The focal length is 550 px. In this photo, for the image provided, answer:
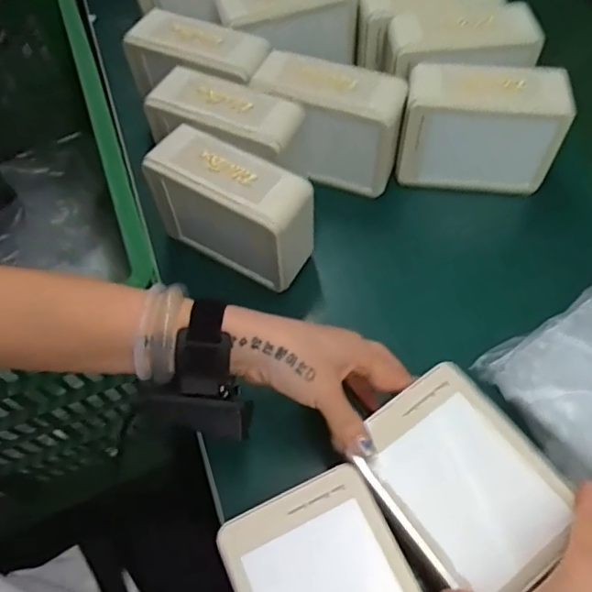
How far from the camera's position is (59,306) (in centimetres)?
34.8

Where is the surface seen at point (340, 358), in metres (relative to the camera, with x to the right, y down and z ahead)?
(0.031, 0.043, 0.381)

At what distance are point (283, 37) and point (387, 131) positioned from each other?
0.539ft

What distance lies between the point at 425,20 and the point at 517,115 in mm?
136

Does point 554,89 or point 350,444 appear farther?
point 554,89

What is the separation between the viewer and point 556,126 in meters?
0.473

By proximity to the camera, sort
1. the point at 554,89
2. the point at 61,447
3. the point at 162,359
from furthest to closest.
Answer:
the point at 61,447
the point at 554,89
the point at 162,359

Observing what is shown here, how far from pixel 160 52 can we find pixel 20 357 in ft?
1.101

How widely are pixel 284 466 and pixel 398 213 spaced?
10.40 inches

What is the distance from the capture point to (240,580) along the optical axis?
0.356 m

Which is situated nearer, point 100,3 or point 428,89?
point 428,89

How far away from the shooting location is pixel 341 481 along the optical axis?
37.6cm

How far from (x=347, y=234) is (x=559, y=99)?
0.213 metres

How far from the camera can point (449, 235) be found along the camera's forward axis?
541 mm

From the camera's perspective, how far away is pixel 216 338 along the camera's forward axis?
0.350m

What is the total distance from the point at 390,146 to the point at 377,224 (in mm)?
78

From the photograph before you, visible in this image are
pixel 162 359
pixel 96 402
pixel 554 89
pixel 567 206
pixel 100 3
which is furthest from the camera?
pixel 100 3

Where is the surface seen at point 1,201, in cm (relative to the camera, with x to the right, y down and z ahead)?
(-46.1, -14.8, 86.4)

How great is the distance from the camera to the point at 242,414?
1.243ft

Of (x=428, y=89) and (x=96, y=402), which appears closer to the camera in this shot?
(x=428, y=89)

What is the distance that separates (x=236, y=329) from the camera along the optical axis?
1.171 ft

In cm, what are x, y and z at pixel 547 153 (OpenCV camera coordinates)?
(22.6, -12.8, 49.7)

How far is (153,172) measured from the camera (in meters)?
0.465
